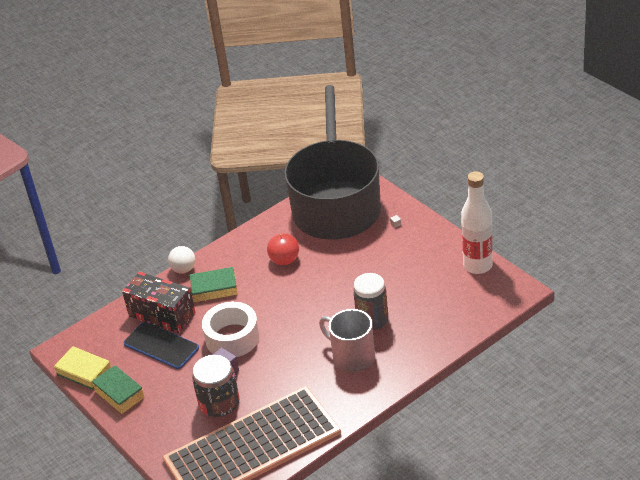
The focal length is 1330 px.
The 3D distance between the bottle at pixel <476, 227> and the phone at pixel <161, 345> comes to 0.66 m.
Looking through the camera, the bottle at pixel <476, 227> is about 2.62 m away.
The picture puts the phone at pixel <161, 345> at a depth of 2.63 m.
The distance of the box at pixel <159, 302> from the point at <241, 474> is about 0.43 m.
